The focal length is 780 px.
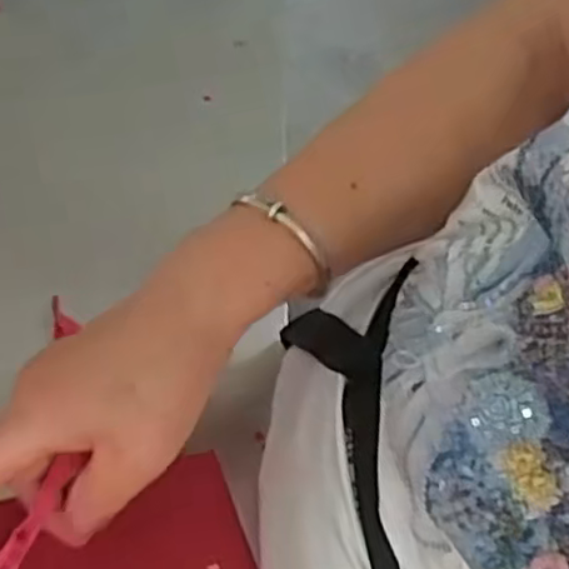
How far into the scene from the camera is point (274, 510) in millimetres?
375

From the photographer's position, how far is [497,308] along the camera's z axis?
0.930 feet

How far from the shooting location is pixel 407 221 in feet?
1.143

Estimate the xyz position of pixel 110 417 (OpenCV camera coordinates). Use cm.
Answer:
(-6.8, 5.1, 30.3)

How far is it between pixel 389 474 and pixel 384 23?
47.6cm

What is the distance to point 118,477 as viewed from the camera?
1.026ft

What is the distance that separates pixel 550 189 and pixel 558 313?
5.0 cm

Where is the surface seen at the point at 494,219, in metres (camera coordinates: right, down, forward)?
(0.079, -0.026, 0.317)

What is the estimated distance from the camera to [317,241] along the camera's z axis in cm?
33.6

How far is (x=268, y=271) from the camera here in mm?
324

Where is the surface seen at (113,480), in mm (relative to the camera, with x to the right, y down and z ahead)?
(-69, 77, 313)

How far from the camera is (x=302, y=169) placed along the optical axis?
0.333 meters

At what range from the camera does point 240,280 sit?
0.318 metres

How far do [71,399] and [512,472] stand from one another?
0.156 metres

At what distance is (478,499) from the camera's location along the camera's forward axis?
9.92 inches

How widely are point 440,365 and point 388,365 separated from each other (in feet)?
0.089
